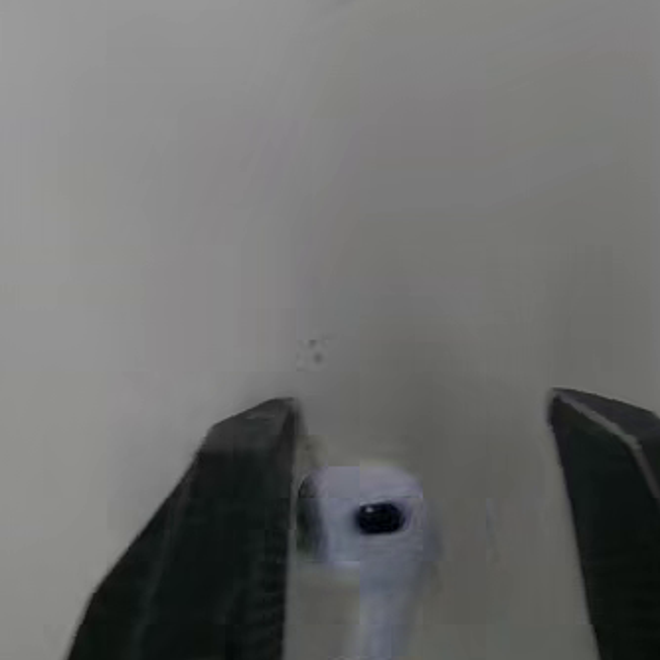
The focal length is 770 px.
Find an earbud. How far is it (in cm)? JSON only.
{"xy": [366, 522], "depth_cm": 10.3}
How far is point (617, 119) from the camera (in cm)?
10.0
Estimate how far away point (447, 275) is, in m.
0.10
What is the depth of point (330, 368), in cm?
10.2
